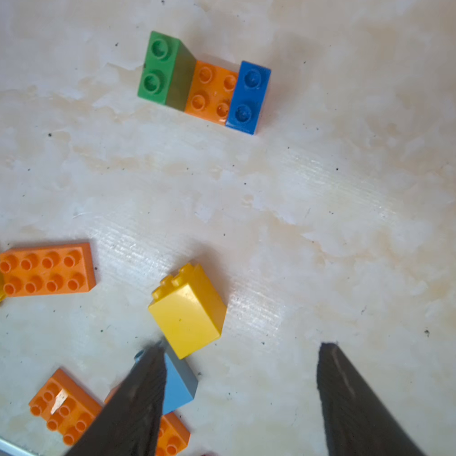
Prompt: What would a ruler say the orange brick near (54,269) is, lengthwise (mm)?
Response: 67 millimeters

